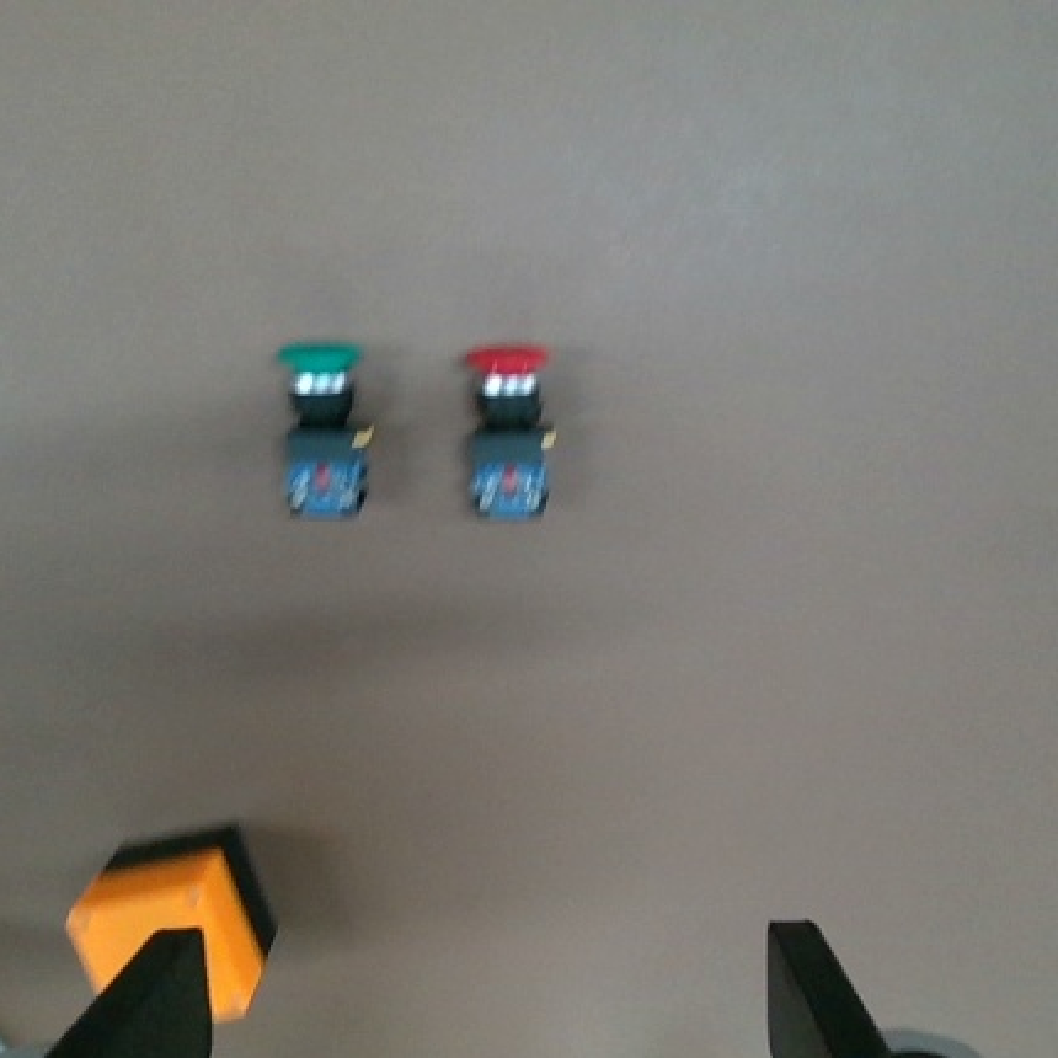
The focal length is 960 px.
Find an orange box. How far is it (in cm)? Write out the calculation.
Pixel: (148, 891)
Edges: (83, 895), (269, 941)
Apparent size = √((269 − 83)² + (941 − 895)²) = 192 px
Real size ≈ 10.2 cm
Distance = focal length × real size / apparent size = 960 × 10.2 / 192 = 51.0 cm
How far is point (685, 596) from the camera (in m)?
0.496
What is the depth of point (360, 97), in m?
0.422
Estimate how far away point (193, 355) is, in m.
0.455
